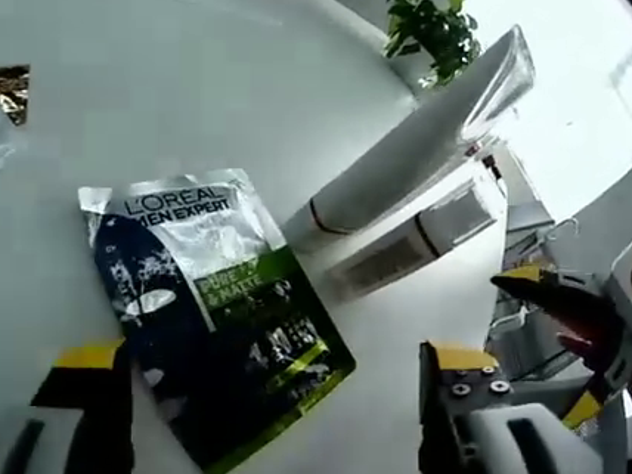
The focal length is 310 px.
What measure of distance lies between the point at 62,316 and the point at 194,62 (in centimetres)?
23.6

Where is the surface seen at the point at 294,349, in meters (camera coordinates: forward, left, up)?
(0.170, 0.011, -0.064)

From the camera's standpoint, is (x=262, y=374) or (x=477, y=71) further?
(x=262, y=374)

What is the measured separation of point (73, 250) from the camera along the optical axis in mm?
112

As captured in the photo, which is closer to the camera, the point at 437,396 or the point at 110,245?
the point at 437,396

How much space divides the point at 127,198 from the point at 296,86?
10.27 inches

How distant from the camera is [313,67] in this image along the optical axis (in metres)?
0.41

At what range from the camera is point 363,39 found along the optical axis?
851 millimetres

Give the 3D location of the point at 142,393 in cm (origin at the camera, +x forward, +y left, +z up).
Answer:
(10.8, 7.2, -7.1)

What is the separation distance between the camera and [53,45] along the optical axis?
0.443 ft

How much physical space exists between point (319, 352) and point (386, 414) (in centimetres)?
7.8

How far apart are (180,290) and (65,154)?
0.328 ft

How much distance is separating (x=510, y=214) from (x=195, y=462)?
1309mm

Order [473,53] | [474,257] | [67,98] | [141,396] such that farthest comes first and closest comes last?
1. [473,53]
2. [474,257]
3. [67,98]
4. [141,396]

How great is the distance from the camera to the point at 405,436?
19.8 cm

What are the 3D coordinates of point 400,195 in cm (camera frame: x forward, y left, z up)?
(16.8, -4.8, 2.2)

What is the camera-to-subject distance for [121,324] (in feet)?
0.38

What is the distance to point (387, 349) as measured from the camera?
0.23 meters

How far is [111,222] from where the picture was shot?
12.9cm

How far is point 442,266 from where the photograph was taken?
365mm

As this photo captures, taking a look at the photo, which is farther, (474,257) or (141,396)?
(474,257)

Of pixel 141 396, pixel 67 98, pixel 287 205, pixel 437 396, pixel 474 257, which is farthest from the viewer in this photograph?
pixel 474 257

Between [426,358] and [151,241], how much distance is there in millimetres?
134
